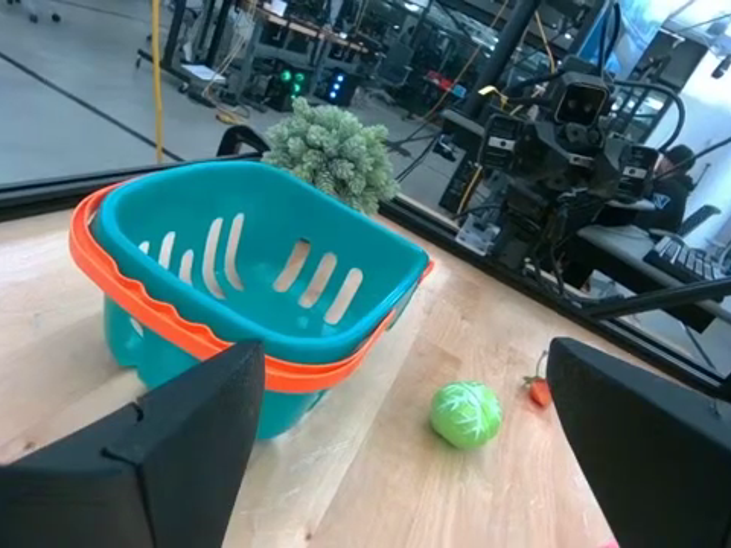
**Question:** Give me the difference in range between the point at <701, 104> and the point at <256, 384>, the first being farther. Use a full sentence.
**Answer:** The point at <701, 104> is more remote from the camera than the point at <256, 384> by 3.678m.

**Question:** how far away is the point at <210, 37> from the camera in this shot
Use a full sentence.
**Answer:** The z-distance from the camera to the point at <210, 37> is 4.040m.

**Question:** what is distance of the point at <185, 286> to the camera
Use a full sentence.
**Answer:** The camera sees the point at <185, 286> at a depth of 0.226m.

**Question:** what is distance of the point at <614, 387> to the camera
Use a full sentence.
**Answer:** The distance from the camera to the point at <614, 387> is 0.082m.

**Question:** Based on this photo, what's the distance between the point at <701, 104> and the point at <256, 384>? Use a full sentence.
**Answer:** In the real scene, the point at <701, 104> and the point at <256, 384> are separated by 4.706m, point to point.

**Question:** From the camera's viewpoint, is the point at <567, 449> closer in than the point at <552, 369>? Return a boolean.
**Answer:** false

